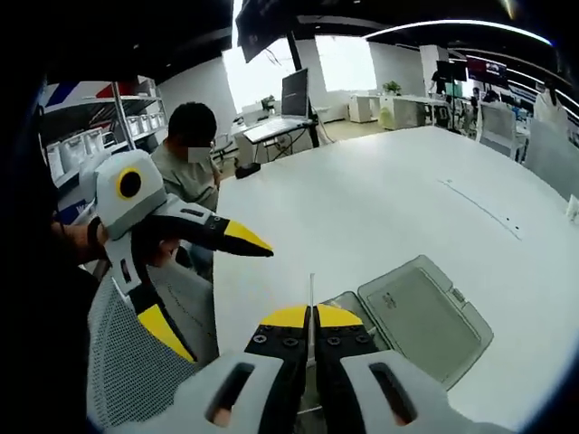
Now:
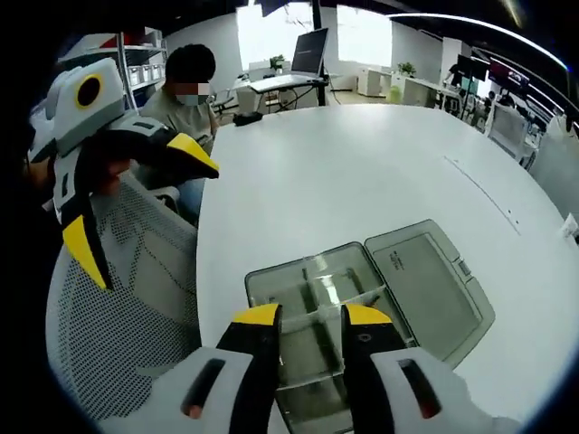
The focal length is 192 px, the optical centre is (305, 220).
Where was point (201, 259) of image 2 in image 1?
[218, 313]
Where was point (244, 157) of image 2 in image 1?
[247, 213]
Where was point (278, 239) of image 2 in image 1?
[284, 291]
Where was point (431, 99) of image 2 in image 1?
[420, 112]
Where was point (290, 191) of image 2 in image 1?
[292, 244]
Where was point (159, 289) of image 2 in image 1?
[183, 340]
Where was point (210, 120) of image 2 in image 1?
[213, 173]
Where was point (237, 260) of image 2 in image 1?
[250, 313]
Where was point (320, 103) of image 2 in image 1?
[314, 143]
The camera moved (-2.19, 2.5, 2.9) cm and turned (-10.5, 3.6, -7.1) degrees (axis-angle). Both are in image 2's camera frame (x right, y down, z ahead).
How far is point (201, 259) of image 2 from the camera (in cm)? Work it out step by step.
In image 1: (218, 313)
Lens distortion: too large to triangulate
Depth ≈ 23.2 cm
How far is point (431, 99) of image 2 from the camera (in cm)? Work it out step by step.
In image 1: (420, 112)
Lens distortion: too large to triangulate
Depth ≈ 285.8 cm
